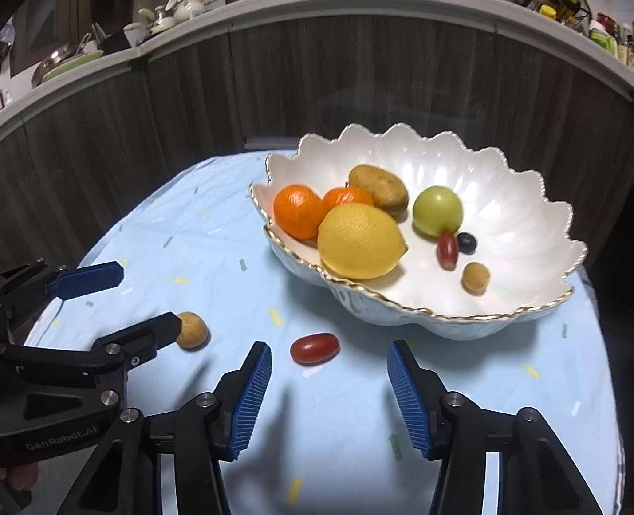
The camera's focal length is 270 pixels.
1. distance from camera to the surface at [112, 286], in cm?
around 15.3 centimetres
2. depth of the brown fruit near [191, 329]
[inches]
around 6.6 inches
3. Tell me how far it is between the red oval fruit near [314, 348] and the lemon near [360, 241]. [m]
around 0.074 metres
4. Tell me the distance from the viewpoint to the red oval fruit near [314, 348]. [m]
around 0.159 metres
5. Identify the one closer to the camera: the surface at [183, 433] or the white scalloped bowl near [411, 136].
the surface at [183, 433]
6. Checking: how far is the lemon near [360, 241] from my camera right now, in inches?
around 6.9 inches
